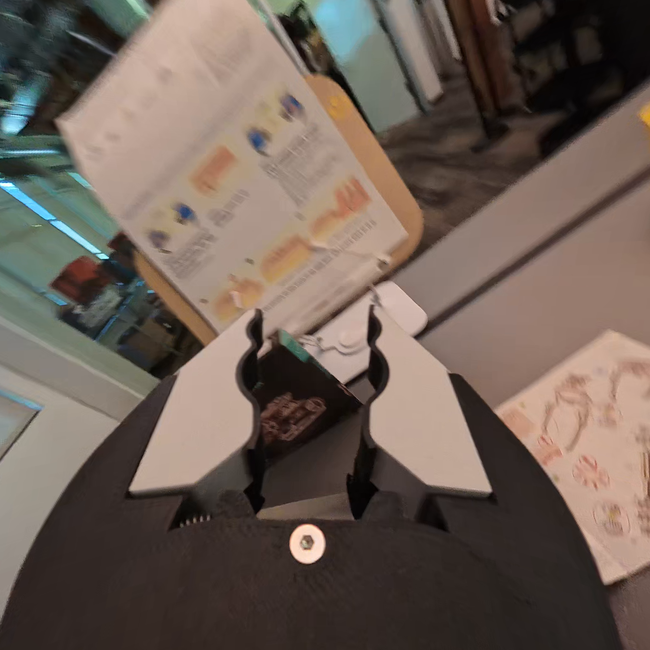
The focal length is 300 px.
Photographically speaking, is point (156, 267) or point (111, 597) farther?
point (156, 267)

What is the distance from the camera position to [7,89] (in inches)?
113.13

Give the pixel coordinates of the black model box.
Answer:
(300, 404)

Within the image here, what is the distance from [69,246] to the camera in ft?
13.871

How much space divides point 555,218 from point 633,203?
0.078 metres

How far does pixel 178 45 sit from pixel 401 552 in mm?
511

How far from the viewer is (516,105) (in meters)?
2.278

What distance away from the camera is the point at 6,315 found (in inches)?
101.36

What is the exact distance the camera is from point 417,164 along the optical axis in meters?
2.783

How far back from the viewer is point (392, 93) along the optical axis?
12.316 ft

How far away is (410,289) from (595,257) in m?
0.243

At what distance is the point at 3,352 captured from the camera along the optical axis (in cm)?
248.8

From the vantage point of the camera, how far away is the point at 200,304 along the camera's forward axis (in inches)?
16.12

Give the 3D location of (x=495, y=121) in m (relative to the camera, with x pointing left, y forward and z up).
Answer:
(-1.260, 2.310, 1.495)

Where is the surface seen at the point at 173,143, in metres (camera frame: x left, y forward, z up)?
(0.181, 0.361, 0.216)

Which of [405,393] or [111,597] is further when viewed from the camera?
[405,393]

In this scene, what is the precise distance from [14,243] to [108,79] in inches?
185.72

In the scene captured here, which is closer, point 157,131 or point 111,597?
point 111,597
